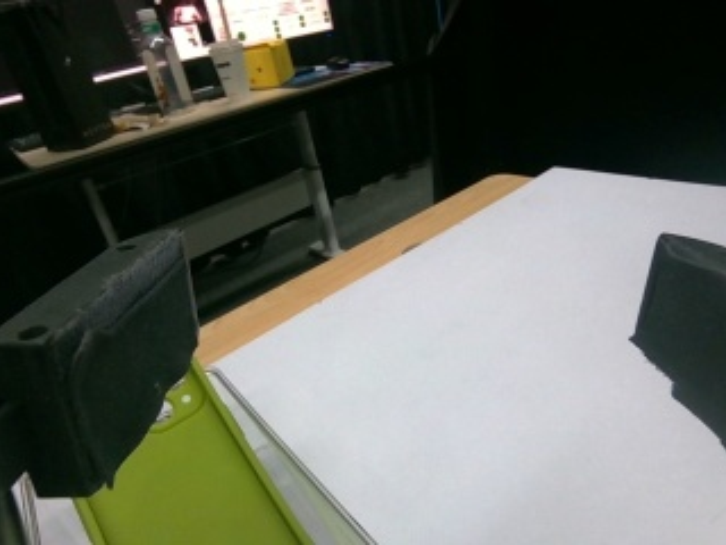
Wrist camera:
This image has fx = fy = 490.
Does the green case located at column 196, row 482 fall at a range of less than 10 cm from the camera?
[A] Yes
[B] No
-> [B]
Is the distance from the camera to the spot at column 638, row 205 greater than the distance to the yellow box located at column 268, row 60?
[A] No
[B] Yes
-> [A]
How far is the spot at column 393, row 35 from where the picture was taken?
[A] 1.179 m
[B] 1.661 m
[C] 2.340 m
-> [C]
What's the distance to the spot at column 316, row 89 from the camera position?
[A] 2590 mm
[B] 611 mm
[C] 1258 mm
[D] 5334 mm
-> [C]
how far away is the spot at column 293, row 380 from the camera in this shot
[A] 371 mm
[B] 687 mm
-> [A]
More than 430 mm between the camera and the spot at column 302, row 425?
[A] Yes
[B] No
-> [B]
